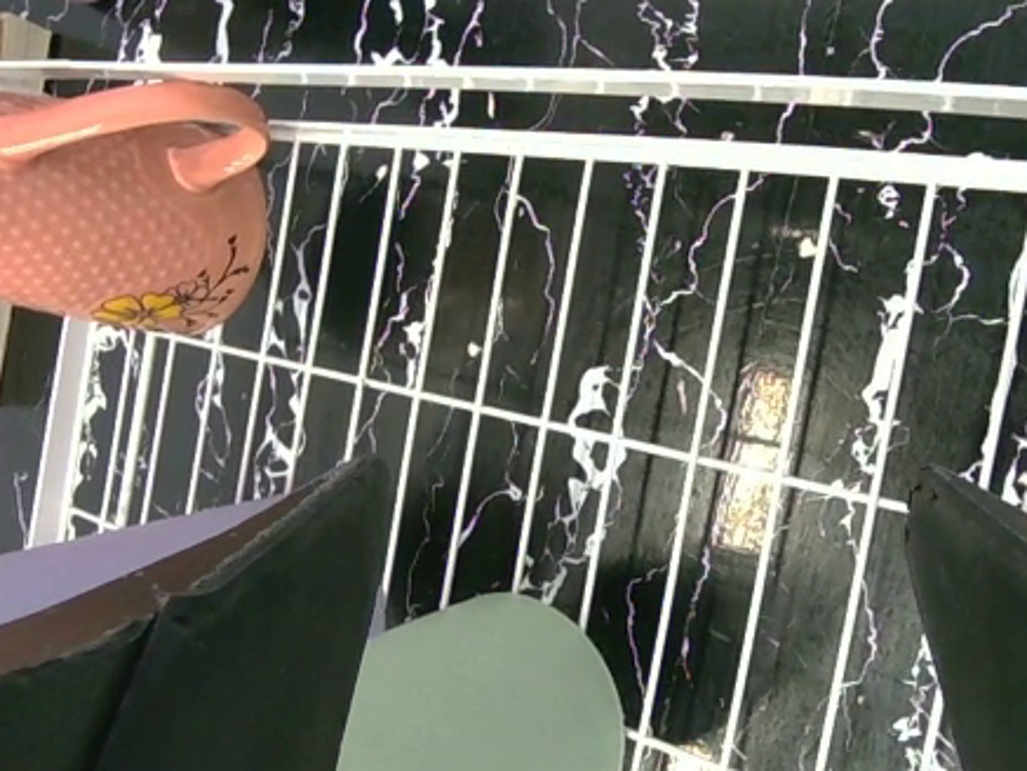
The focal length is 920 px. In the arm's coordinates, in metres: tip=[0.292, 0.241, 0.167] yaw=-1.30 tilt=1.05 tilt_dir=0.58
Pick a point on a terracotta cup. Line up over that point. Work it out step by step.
Terracotta cup: at (111, 205)
Spot straight below the gripper: (843, 479)
Gap right in the picture ≈ -0.219 m
Gap up in the picture ≈ 0.089 m
Picture right, in the arm's axes = (cos(yaw), sin(yaw)) = (cos(-1.30), sin(-1.30)) = (0.267, -0.964)
Picture up, in the arm's axes = (-sin(yaw), cos(yaw)) = (0.964, 0.267)
Move = gap right × picture right + gap up × picture up = -0.219 × (0.267, -0.964) + 0.089 × (0.964, 0.267) = (0.027, 0.235) m
Goal = tip + move = (0.292, 0.241) + (0.027, 0.235) = (0.319, 0.476) m
Length of the move = √(0.027² + 0.235²) = 0.237 m
Lined up to begin with (within 0.02 m)? 0.237 ≥ 0.02, so no
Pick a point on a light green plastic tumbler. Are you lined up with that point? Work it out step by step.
Light green plastic tumbler: at (482, 734)
Spot straight below the gripper: (843, 479)
Gap right in the picture ≈ -0.075 m
Gap up in the picture ≈ -0.062 m
Picture right, in the arm's axes = (cos(yaw), sin(yaw)) = (cos(-1.30), sin(-1.30)) = (0.267, -0.964)
Picture up, in the arm's axes = (-sin(yaw), cos(yaw)) = (0.964, 0.267)
Move = gap right × picture right + gap up × picture up = -0.075 × (0.267, -0.964) + (-0.062) × (0.964, 0.267) = (-0.080, 0.056) m
Goal = tip + move = (0.292, 0.241) + (-0.080, 0.056) = (0.212, 0.297) m
Length of the move = √((-0.080)² + 0.056²) = 0.098 m
Lined up (within 0.02 m)? 0.098 ≥ 0.02, so no
